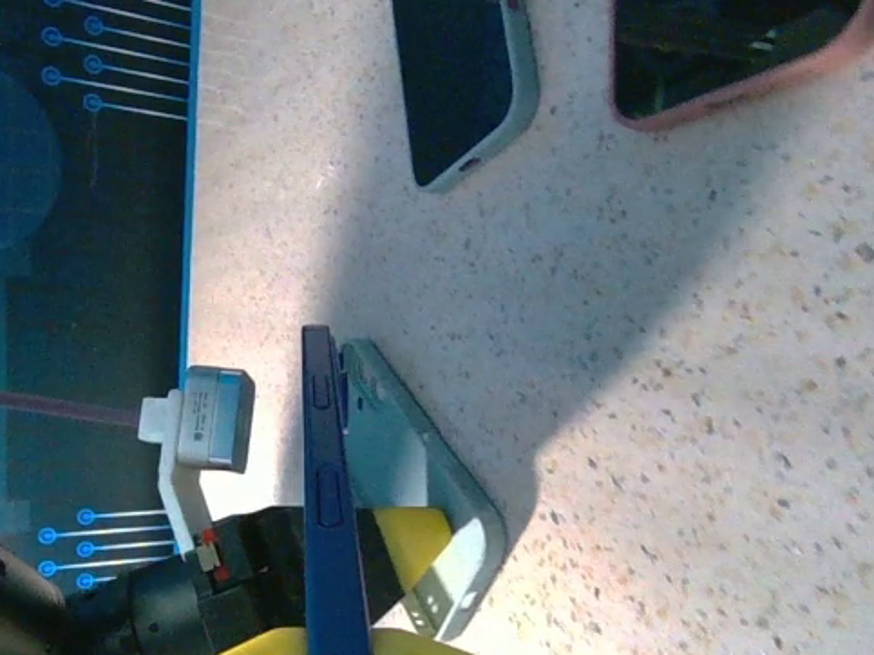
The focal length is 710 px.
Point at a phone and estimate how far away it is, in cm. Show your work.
Location: (706, 35)
Edge pixels: (614, 47), (865, 47)
Span in the image = 865 − 614 = 251 px
Real span ≈ 6.8 cm
Depth = focal length × real span / span in the image = 710 × 6.8 / 251 = 19.2 cm
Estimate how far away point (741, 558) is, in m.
0.186
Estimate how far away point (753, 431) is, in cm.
18.3
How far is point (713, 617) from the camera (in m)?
0.193
